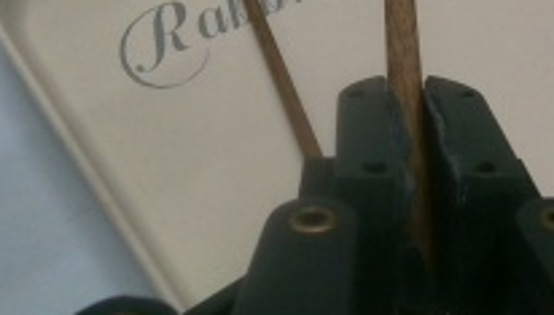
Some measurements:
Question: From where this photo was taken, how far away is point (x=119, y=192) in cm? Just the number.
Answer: 17.9

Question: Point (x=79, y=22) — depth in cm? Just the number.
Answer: 20.0

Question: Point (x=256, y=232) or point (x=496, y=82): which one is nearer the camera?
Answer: point (x=256, y=232)

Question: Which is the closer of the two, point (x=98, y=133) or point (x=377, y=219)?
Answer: point (x=377, y=219)

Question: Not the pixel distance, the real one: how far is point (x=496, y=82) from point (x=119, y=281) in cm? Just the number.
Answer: 16.0

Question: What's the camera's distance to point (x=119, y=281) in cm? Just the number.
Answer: 17.3

